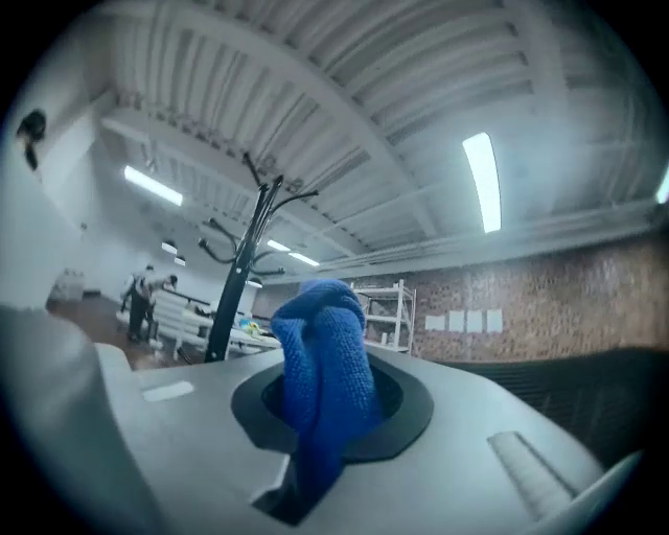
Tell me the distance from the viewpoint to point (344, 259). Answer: about 358.3 centimetres
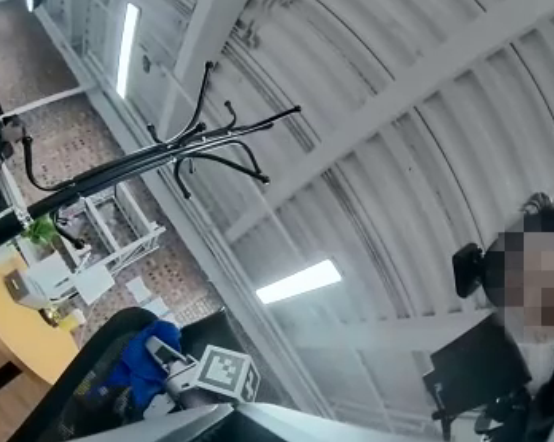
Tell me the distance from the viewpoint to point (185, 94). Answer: about 240.7 centimetres
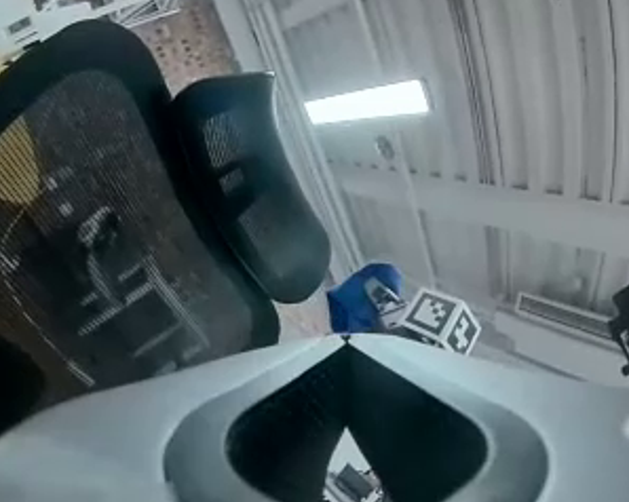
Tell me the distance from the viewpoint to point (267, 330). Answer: about 53.2 centimetres
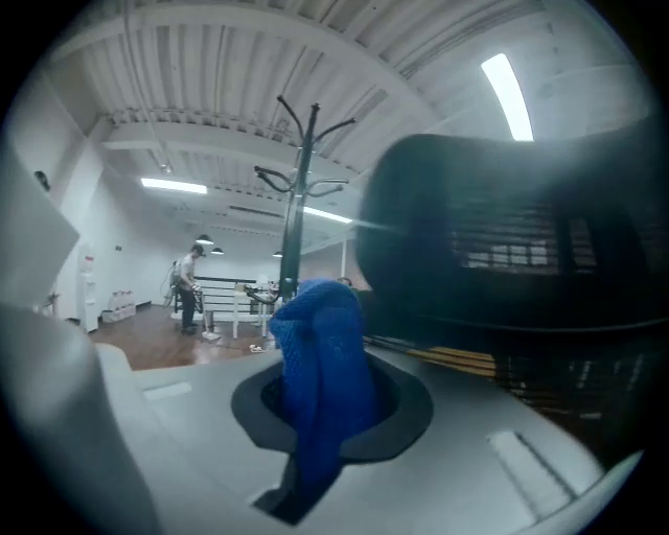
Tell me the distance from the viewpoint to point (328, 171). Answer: about 227.8 centimetres
